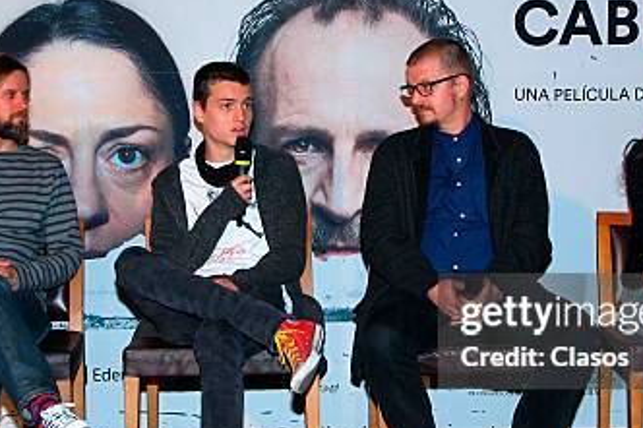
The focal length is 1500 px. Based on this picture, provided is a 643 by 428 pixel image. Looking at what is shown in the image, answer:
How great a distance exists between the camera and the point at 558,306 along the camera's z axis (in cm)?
459

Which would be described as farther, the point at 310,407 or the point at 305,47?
the point at 305,47

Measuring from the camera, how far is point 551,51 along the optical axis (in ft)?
17.2

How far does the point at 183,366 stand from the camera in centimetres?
430

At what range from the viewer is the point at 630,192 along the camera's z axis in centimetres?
462

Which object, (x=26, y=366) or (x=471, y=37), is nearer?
(x=26, y=366)

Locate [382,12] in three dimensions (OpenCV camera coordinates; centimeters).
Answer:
(21, -70, 519)

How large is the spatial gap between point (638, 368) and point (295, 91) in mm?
1577

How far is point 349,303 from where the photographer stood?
529 centimetres

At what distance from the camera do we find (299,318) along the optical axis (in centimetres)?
441

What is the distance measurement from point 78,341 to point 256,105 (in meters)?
1.14

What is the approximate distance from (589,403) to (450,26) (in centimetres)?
144

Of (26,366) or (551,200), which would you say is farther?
(551,200)

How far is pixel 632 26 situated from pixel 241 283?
1809 mm

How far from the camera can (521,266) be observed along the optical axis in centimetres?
448

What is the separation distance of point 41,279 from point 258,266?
629 mm

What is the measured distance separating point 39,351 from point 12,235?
1.54 ft

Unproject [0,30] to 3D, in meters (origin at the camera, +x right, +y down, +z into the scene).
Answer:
(-1.10, -0.63, 5.11)

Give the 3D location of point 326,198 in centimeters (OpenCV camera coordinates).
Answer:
(2, -5, 523)

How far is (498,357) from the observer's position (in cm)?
443

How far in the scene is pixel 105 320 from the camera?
5224 millimetres
